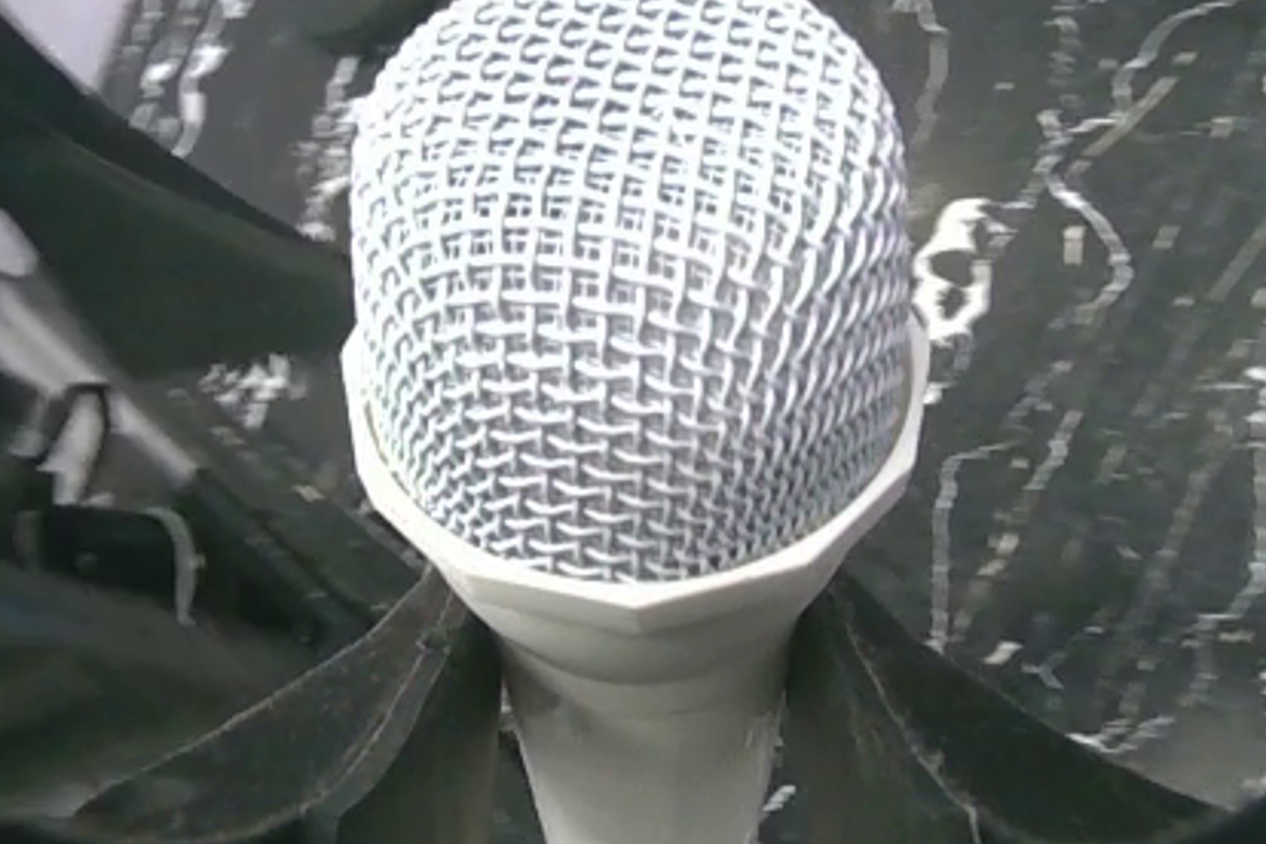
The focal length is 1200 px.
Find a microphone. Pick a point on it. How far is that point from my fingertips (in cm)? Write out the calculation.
Where the fingertips would meet: pixel (650, 572), depth ≈ 14.9 cm
Microphone: pixel (637, 353), depth ≈ 8.0 cm
Ahead = object depth − fingertip depth = 8.0 − 14.9 = -6.9 cm
Right of the fingertips ≈ 0.0 cm
Down from the fingertips ≈ -2.4 cm
Straight-line distance = √(ahead² + right² + down²) = √((-6.9)² + 0.0² + (-2.4)²) = 7.3 cm
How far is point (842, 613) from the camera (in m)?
0.12
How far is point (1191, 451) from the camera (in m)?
0.31
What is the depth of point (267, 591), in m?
0.52
